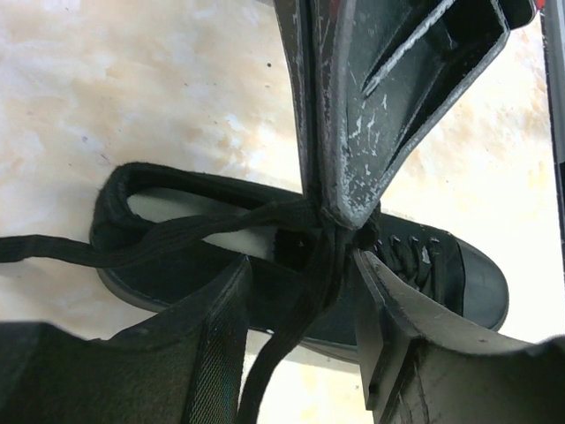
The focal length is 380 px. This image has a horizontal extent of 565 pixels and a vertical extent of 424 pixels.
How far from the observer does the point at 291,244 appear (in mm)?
183

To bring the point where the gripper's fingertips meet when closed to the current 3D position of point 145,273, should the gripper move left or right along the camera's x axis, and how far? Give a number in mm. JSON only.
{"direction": "left", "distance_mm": 67}

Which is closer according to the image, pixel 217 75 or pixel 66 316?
pixel 66 316

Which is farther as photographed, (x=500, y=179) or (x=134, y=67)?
(x=500, y=179)

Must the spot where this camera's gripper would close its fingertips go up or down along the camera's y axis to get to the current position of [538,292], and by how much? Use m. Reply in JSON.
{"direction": "down", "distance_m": 0.053}

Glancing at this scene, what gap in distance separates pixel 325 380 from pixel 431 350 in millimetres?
173

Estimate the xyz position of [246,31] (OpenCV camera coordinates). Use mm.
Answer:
(-24, -124, 263)

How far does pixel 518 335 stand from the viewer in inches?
11.85

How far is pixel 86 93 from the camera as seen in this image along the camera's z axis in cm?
20.8

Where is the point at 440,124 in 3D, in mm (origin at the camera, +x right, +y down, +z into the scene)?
(140, -76, 326)

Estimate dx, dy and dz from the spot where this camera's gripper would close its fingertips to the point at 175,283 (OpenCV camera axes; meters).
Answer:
(-0.055, 0.011, 0.017)

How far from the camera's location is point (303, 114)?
0.111 meters

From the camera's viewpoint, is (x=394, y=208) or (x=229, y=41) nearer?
(x=229, y=41)

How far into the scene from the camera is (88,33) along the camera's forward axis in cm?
21.6

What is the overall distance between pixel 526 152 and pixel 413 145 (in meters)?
0.335

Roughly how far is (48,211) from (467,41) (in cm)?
19.1

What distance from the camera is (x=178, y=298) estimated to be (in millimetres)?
167

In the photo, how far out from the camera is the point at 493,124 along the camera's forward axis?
0.362 metres

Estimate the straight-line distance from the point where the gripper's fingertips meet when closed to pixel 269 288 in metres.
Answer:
0.037

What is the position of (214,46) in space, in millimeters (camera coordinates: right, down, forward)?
(-44, -107, 249)

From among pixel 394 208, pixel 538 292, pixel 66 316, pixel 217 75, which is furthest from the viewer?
pixel 538 292

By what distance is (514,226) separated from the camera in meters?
0.335

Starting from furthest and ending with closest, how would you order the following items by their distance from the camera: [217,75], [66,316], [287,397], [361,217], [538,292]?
[538,292]
[217,75]
[287,397]
[66,316]
[361,217]

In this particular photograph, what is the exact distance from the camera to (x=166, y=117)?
223mm

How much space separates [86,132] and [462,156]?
289 mm

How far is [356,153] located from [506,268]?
0.280m
